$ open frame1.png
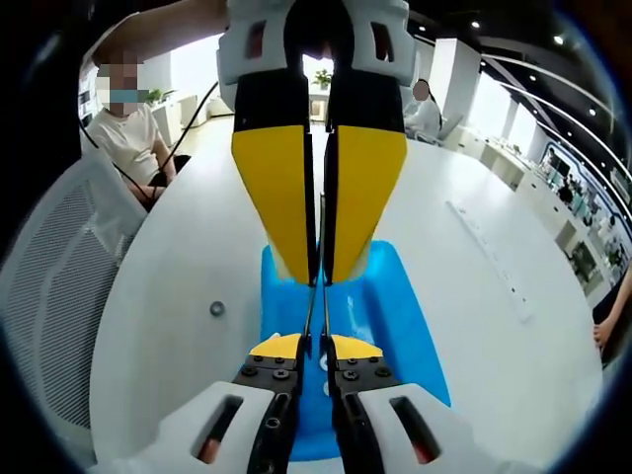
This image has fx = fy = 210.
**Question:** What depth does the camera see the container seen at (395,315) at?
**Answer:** 0.173 m

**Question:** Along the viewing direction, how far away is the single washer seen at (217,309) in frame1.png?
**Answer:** 0.181 m

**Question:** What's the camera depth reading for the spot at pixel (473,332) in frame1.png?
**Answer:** 0.180 m

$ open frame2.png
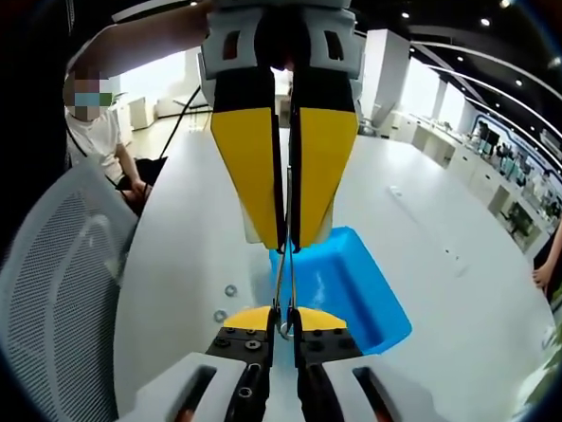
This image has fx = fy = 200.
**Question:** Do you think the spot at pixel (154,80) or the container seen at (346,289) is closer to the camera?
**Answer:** the container seen at (346,289)

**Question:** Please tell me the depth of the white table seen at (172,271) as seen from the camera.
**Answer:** 0.240 m

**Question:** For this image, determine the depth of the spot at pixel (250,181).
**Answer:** 0.062 m

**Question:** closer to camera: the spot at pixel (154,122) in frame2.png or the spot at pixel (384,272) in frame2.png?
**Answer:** the spot at pixel (384,272) in frame2.png

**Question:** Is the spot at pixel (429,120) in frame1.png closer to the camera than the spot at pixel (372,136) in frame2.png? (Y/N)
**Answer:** Y

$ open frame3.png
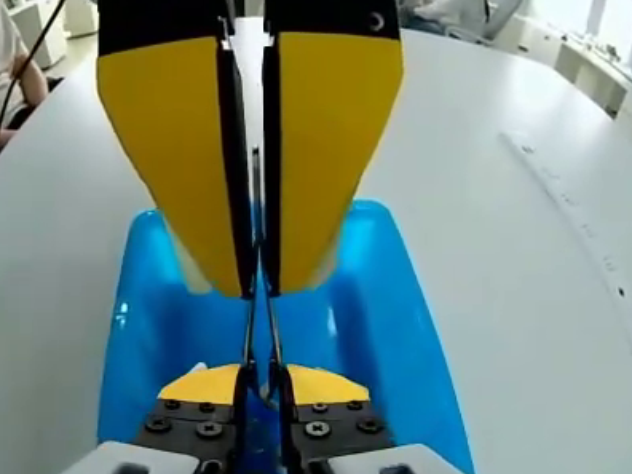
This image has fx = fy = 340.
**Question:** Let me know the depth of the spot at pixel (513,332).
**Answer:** 0.182 m

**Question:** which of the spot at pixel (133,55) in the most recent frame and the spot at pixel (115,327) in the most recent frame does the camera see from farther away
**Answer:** the spot at pixel (115,327) in the most recent frame

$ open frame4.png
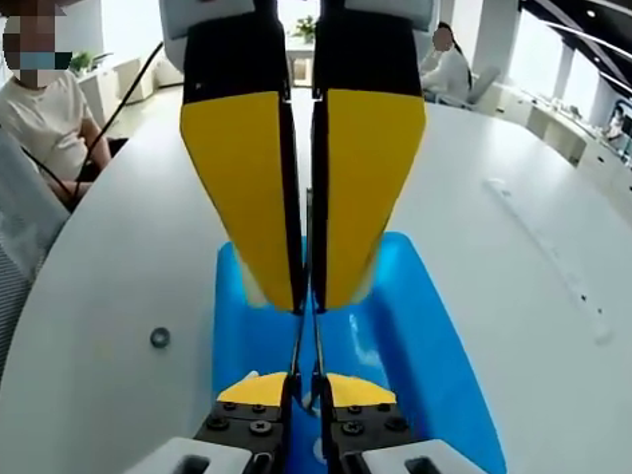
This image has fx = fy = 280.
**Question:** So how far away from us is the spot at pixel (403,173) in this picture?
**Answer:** 0.054 m

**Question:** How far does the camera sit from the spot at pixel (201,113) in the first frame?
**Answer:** 3.116 m

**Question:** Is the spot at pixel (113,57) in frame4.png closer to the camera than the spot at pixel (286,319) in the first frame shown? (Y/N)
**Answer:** N

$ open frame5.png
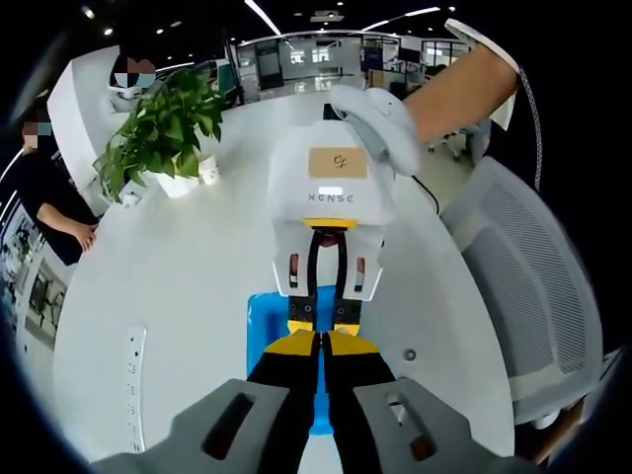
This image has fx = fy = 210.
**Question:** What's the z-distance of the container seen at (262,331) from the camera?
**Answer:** 0.237 m

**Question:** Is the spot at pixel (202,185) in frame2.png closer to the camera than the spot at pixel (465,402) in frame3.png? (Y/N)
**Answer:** N

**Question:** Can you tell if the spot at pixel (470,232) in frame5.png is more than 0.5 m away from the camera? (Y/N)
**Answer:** N

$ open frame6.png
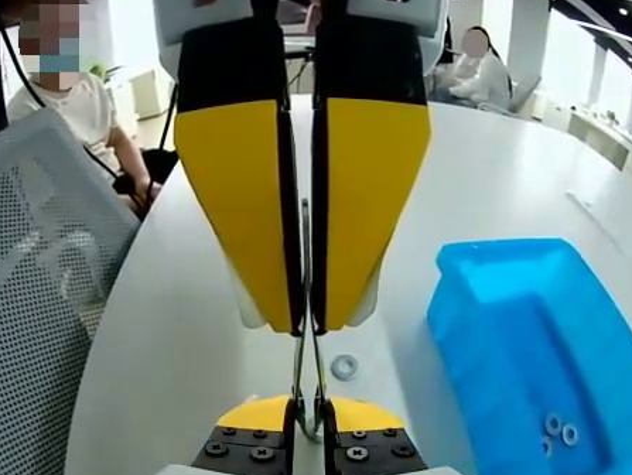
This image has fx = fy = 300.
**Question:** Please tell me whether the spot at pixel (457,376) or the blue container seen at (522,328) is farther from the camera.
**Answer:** the blue container seen at (522,328)

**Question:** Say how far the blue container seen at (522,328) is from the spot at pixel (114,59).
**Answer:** 5.184 m

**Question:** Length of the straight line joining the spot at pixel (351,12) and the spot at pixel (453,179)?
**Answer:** 0.320 m

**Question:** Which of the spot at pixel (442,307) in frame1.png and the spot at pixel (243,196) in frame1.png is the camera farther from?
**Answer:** the spot at pixel (243,196) in frame1.png

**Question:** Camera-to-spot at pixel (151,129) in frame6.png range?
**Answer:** 3.045 m

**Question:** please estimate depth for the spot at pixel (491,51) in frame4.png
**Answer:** 2.784 m

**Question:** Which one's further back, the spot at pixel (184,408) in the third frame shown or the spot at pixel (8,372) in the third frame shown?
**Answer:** the spot at pixel (8,372) in the third frame shown

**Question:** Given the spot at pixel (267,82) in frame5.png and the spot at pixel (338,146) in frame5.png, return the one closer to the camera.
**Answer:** the spot at pixel (338,146) in frame5.png

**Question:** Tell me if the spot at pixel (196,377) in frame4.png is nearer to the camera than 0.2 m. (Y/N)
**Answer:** Y

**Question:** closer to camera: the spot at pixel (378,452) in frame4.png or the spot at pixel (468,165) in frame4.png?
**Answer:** the spot at pixel (378,452) in frame4.png

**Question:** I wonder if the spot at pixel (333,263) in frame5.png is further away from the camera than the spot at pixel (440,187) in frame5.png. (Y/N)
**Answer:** N

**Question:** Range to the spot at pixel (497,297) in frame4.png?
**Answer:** 0.213 m

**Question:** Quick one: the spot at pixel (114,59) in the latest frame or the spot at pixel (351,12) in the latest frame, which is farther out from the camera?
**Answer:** the spot at pixel (114,59) in the latest frame

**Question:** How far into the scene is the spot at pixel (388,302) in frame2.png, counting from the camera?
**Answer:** 0.189 m

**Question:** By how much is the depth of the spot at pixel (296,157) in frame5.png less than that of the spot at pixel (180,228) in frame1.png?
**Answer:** 0.162 m

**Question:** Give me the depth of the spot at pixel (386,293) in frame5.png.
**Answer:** 0.279 m

